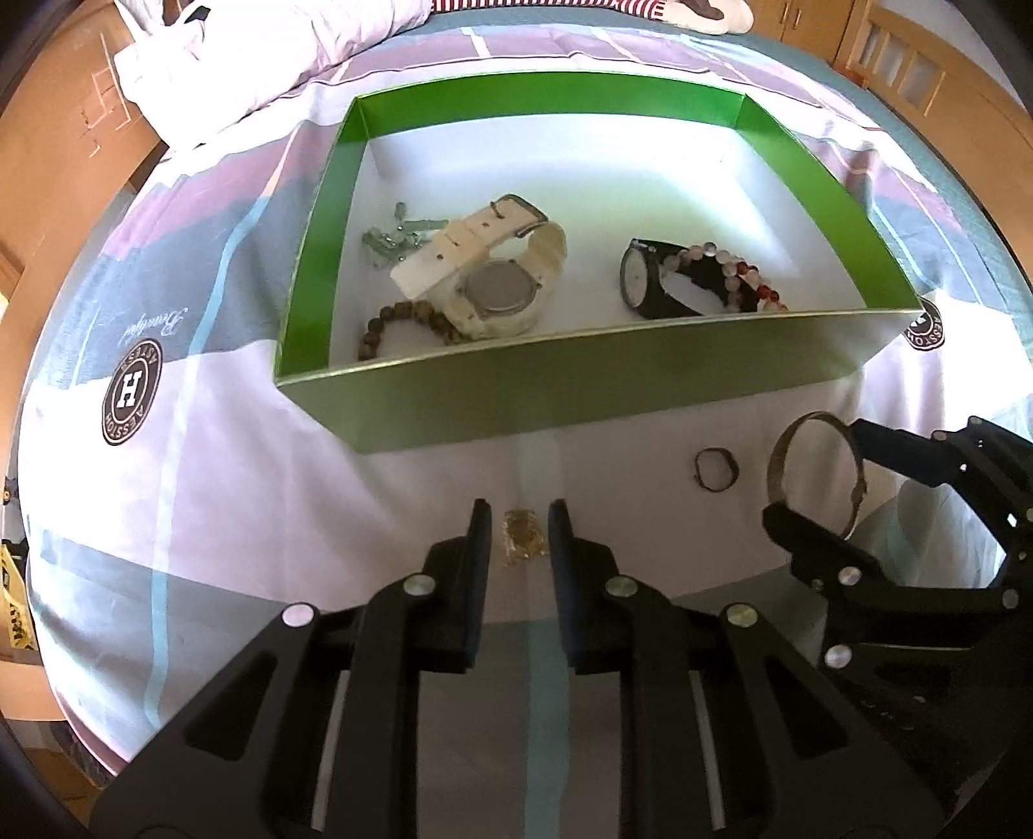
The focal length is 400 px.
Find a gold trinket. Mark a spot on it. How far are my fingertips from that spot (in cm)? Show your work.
Where the fingertips would meet: at (515, 514), depth ≈ 13.1 cm
Gold trinket: at (521, 544), depth ≈ 14.3 cm
Ahead = object depth - fingertip depth = 14.3 - 13.1 = 1.2 cm
Right of the fingertips ≈ 0.2 cm
Down from the fingertips ≈ 1.5 cm
Distance = sqrt(ahead^2 + right^2 + down^2) = sqrt(1.2^2 + 0.2^2 + 1.5^2) = 1.9 cm
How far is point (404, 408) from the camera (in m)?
0.124
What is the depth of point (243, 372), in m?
0.178
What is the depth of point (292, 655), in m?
0.054
